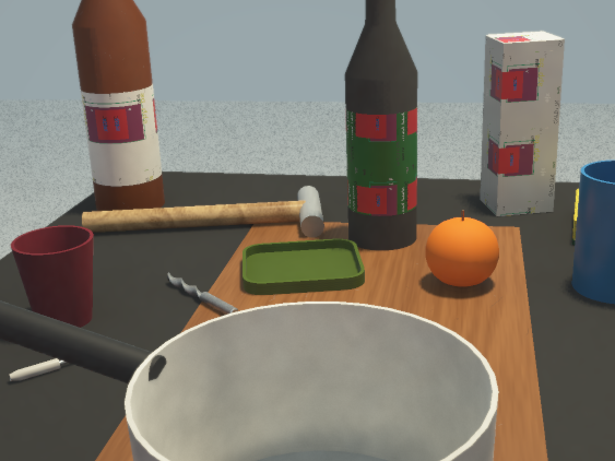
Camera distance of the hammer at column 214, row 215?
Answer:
Approximately 103cm.
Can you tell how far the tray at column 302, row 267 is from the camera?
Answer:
I'd estimate 91cm.
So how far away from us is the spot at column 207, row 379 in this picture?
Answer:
The depth is 55cm.
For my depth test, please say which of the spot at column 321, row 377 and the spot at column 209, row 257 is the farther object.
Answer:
It would be the spot at column 209, row 257.
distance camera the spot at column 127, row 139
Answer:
It's about 106cm away.
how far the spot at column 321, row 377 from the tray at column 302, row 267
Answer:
I get 33cm.
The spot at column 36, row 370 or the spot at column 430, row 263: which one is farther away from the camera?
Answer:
Probably the spot at column 430, row 263.
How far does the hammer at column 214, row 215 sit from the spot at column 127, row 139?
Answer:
Estimated: 15cm.
